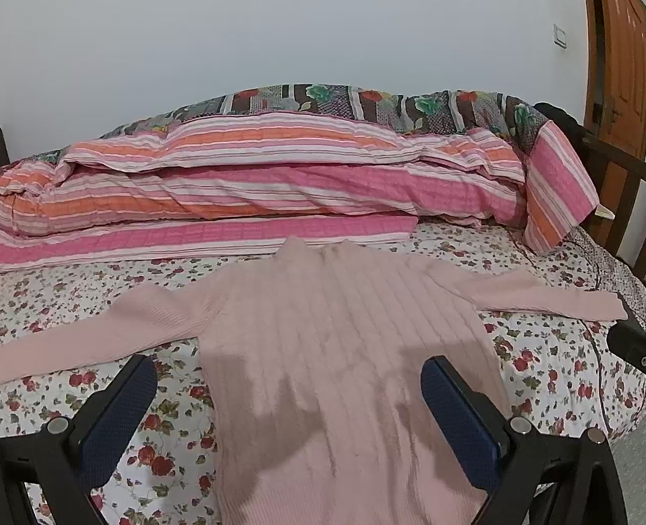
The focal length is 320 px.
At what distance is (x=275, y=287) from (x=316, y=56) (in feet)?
2.099

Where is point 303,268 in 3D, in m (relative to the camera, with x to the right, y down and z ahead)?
(-0.031, 0.010, 0.506)

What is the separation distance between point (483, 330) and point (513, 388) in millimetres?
98

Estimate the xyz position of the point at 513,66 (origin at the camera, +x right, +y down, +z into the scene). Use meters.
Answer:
(0.657, -0.648, 0.764)

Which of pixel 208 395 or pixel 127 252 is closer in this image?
pixel 208 395

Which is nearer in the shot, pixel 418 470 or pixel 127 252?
pixel 418 470

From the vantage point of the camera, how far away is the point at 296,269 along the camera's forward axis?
1.648 feet

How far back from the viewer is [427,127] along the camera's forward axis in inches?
28.01

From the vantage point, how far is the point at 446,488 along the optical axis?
232 millimetres

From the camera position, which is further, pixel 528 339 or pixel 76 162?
pixel 76 162

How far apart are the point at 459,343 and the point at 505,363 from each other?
0.070 meters

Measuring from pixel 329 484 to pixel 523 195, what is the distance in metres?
0.765

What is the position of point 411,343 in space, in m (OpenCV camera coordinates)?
(0.111, 0.099, 0.371)

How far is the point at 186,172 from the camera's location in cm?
56.1

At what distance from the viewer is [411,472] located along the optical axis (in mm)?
246

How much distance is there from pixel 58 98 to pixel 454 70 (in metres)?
1.252

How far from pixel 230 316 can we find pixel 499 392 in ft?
1.184

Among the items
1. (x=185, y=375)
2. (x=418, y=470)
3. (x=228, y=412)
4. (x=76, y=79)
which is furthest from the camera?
(x=76, y=79)

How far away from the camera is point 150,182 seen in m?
0.549

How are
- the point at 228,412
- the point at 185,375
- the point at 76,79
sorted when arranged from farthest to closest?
the point at 76,79 → the point at 185,375 → the point at 228,412

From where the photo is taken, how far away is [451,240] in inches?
25.25

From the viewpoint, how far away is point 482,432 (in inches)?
2.72

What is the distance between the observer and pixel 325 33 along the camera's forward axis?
0.686 metres
